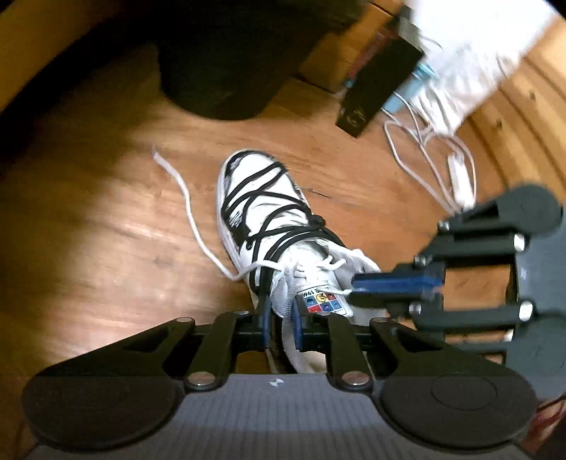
* **the spot at (317, 386) z distance from camera:** 6.0 centimeters
* **Euclidean the spot at (387, 35)–the spot at (85, 413):** 58.2 centimeters
* **distance from camera to the spot at (148, 92):** 33.9 centimeters
* **the spot at (386, 237) depth from viewpoint:** 40.3 centimeters
* **camera range to the spot at (140, 82):** 34.2 centimeters
* **estimated 3D distance, the spot at (148, 92) to the spot at (140, 82):** 3.6 centimeters
* **foreground pick, the spot at (85, 413) vs the spot at (387, 35):** the spot at (85, 413)
* **the spot at (242, 66) depth (from camera):** 27.4 centimeters
